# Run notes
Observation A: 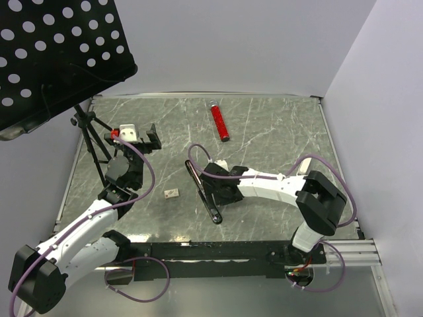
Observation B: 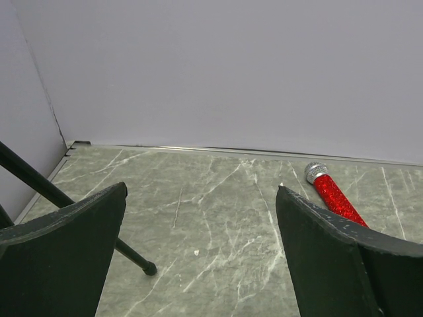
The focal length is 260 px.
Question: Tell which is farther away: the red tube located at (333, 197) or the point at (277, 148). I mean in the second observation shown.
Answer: point at (277, 148)

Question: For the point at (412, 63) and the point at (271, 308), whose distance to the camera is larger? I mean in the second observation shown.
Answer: point at (412, 63)

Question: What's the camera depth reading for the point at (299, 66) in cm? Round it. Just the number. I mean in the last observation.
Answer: 55

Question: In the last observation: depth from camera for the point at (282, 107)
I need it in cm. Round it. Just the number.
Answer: 61

